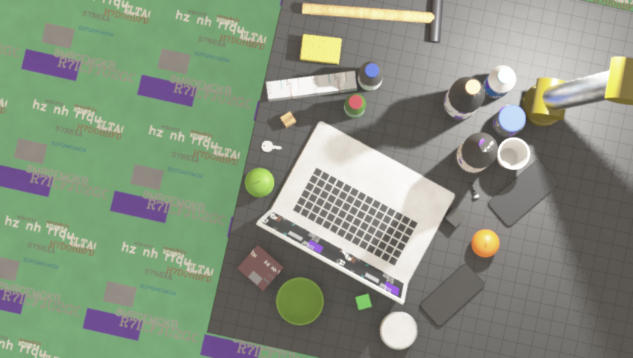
Query: Width across the laptop, please. In metres, please. Number only.
Result: 0.35
Query: Report the depth value at the laptop. In metres, please. Number only.
Result: 3.35
Query: how far between the bottle @ [354, 105] and the box @ [311, 86]
In metres, please. Number only.
Result: 0.13
